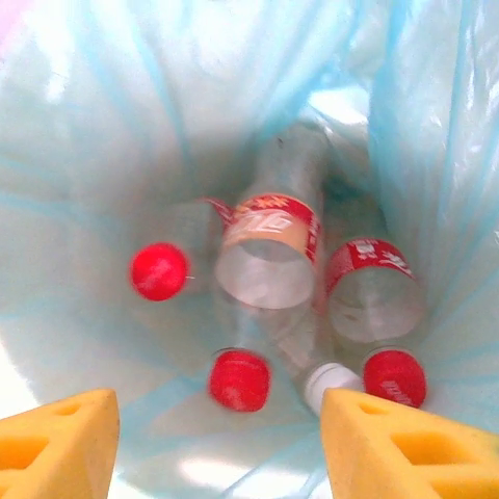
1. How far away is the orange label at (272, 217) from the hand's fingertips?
174 mm
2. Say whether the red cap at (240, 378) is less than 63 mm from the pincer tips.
no
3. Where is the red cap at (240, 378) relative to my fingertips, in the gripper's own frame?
right 11 mm, down 64 mm, forward 78 mm
